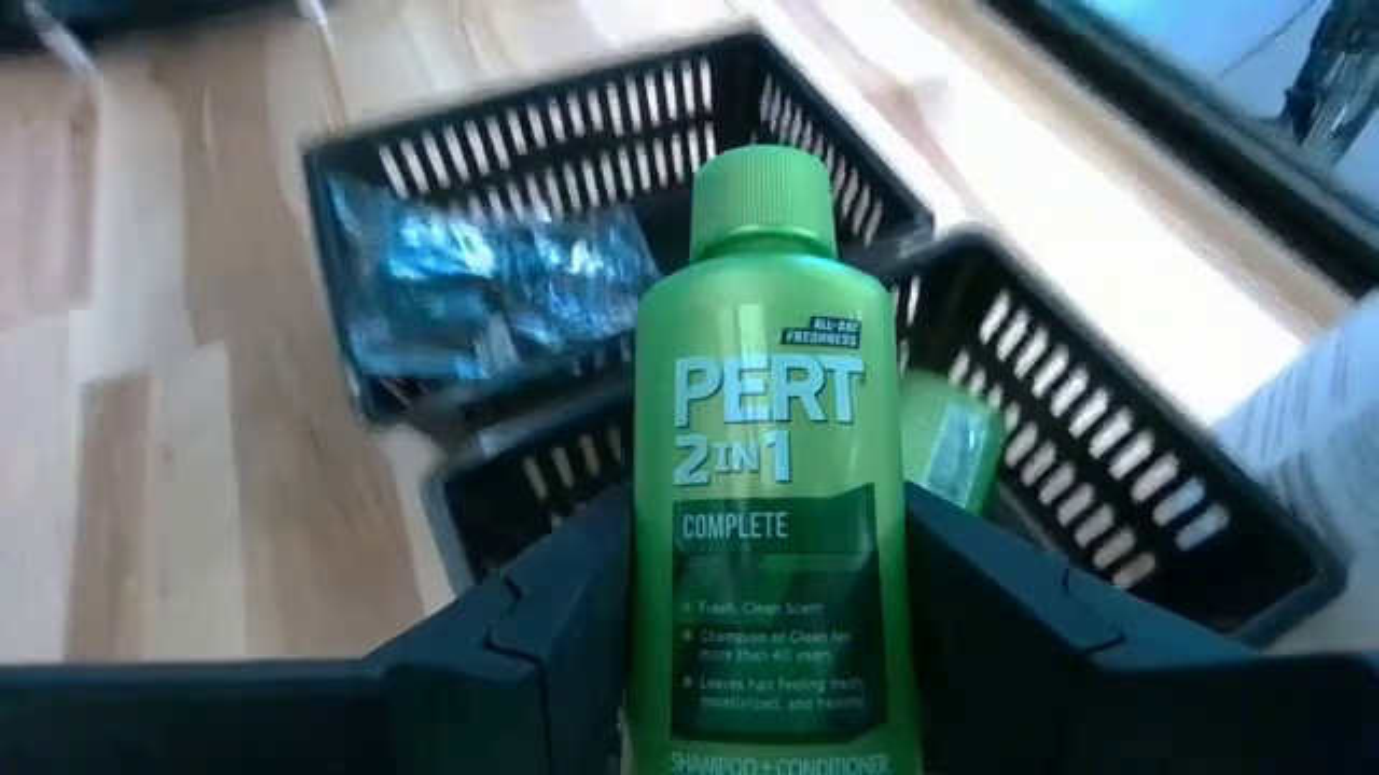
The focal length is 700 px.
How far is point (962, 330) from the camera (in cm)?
19.5
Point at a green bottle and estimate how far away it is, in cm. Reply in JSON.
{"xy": [772, 674], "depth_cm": 8.1}
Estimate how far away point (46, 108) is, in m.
0.31
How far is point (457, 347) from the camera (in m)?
0.17
